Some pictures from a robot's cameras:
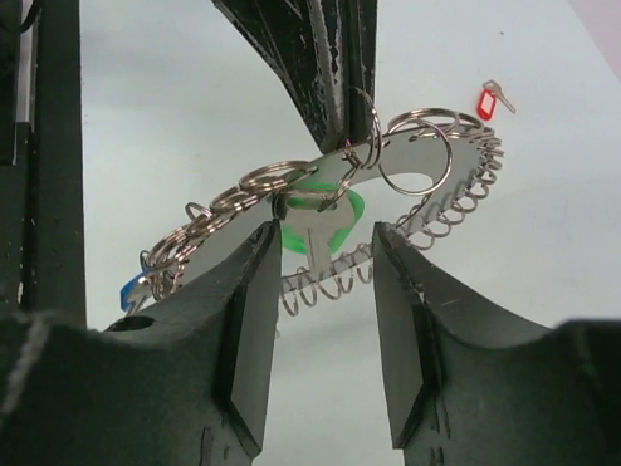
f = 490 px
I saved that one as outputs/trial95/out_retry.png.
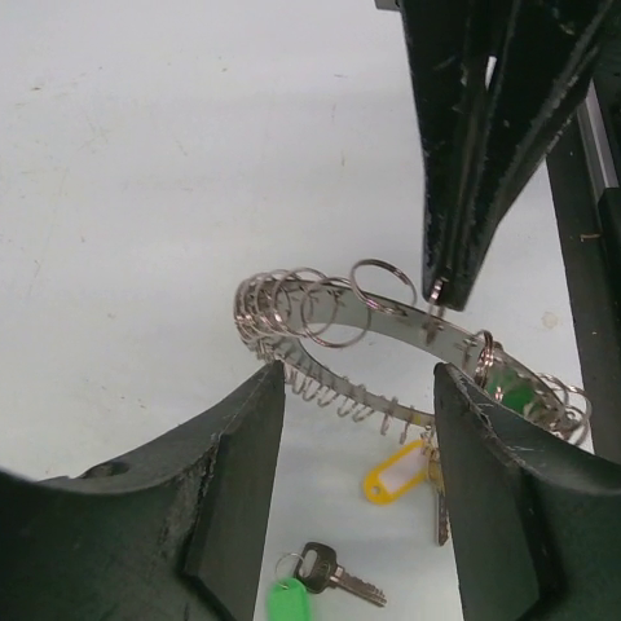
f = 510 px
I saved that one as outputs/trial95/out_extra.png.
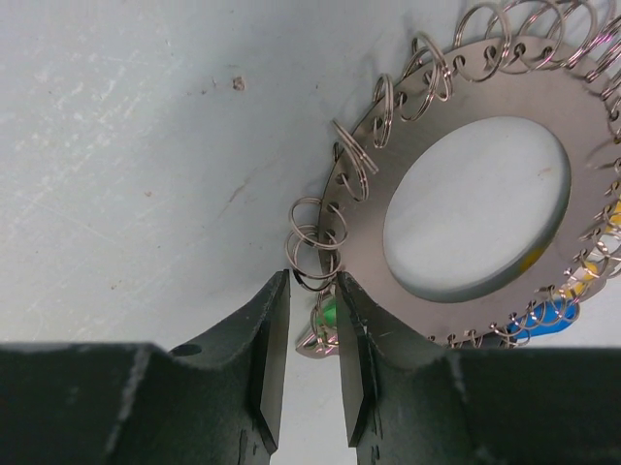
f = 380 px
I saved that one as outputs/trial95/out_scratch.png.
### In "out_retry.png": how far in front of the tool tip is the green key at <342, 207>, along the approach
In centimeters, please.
I'd say 0.6 cm.

